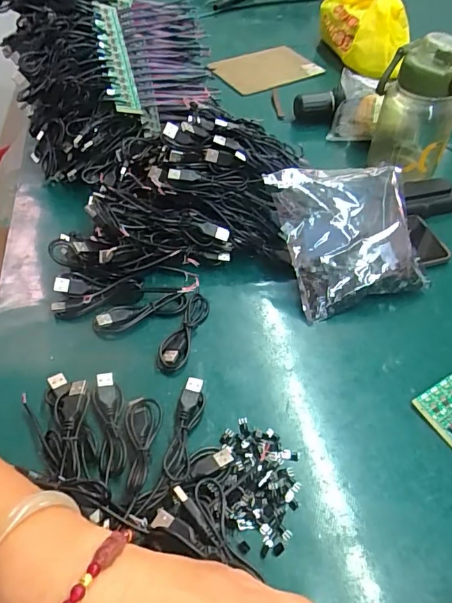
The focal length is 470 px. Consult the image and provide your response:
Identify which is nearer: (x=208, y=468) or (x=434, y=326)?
(x=208, y=468)

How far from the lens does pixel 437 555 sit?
1.075 feet

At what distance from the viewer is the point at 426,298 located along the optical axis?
0.478 m

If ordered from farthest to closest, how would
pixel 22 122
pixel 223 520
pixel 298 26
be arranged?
pixel 22 122, pixel 298 26, pixel 223 520

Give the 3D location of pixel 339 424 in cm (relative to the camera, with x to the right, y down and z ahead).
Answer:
(9.3, 10.0, 38.5)

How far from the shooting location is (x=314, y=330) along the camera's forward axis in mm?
448

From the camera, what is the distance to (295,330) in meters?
0.446

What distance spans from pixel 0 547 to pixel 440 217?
1.758 feet

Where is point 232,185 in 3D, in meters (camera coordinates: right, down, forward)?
(0.007, -0.120, 0.477)

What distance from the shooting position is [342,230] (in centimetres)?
44.4

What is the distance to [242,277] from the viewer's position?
19.08 inches

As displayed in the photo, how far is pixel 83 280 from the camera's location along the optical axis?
1.457 ft

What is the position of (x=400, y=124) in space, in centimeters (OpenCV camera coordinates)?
(22.3, -22.6, 58.3)

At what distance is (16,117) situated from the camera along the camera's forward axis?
1.298m

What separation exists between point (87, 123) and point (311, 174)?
10.86 inches

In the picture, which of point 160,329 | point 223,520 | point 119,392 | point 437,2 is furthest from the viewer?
point 437,2

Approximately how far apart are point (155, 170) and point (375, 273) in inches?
9.87

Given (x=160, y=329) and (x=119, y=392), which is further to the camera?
(x=160, y=329)

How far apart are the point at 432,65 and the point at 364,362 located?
33.1 centimetres

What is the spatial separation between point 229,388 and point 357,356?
0.123 meters

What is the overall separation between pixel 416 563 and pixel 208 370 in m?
0.206

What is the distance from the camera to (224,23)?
3.212 ft

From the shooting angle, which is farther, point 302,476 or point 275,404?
point 275,404
